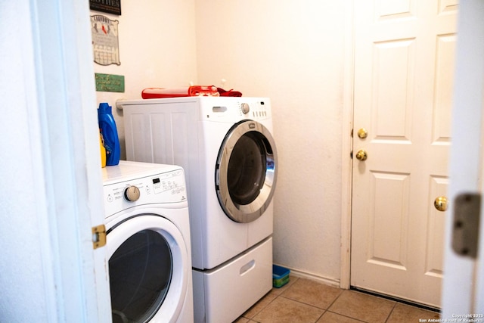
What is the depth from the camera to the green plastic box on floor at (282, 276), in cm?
240.6
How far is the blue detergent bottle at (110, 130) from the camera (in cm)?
182.1
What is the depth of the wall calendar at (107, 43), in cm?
212.1
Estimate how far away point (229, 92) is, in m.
2.152
